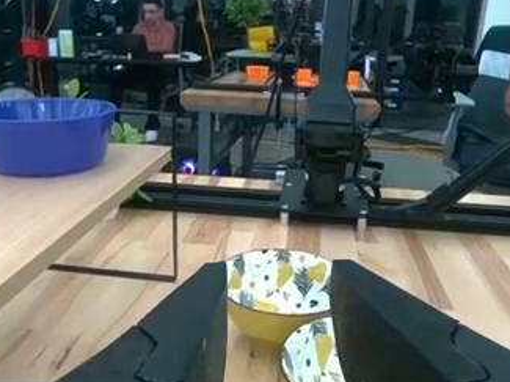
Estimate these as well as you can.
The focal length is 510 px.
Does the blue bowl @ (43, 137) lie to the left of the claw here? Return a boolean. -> True
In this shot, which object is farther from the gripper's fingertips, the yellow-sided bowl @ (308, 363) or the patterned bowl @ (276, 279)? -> patterned bowl
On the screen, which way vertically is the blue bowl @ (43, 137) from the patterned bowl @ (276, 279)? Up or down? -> up
